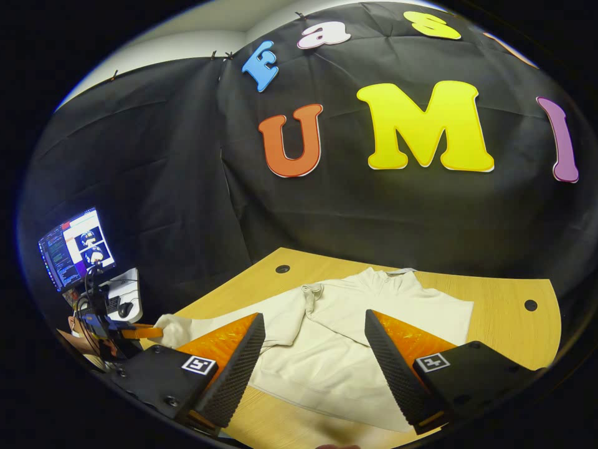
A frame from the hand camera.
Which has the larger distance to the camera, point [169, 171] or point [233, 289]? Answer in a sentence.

Comparing point [233, 289] and point [169, 171], the more distant object is point [169, 171].

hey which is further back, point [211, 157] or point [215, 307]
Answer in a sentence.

Measured from the camera, the farther of point [211, 157] and point [215, 307] is point [211, 157].

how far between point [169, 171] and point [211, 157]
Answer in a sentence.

Measured in 3D, the distance from point [169, 171] to point [211, 157] is 24.2 cm.

